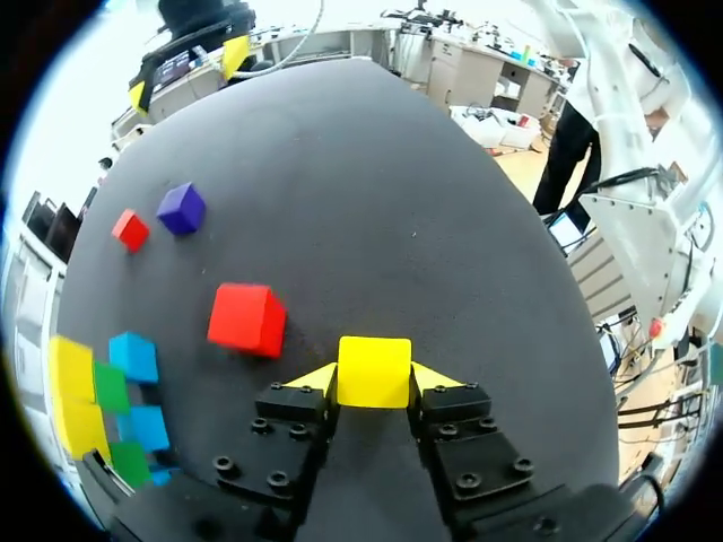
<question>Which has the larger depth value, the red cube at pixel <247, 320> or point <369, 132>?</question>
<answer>point <369, 132></answer>
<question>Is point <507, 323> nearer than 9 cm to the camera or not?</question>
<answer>No</answer>
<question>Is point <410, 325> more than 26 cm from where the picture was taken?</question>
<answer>No</answer>
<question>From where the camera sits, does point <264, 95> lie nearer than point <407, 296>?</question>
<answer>No</answer>
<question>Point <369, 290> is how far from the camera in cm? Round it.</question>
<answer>14 cm or so.</answer>
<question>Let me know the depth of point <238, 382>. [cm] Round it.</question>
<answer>Estimated at 11 cm.</answer>
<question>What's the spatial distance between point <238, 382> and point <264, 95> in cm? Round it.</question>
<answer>They're about 42 cm apart.</answer>
